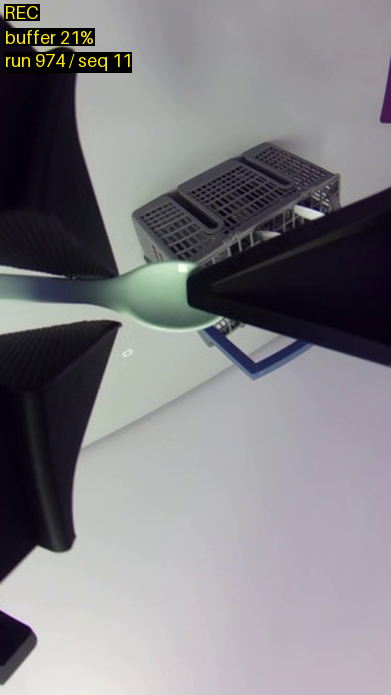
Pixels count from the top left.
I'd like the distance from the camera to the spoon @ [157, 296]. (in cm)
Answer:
approx. 9.9 centimeters
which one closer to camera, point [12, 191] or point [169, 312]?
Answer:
point [12, 191]
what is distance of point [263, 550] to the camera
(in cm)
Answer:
approx. 55.4 centimeters
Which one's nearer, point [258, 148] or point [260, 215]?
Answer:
point [260, 215]
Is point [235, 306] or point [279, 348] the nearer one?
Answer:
point [235, 306]
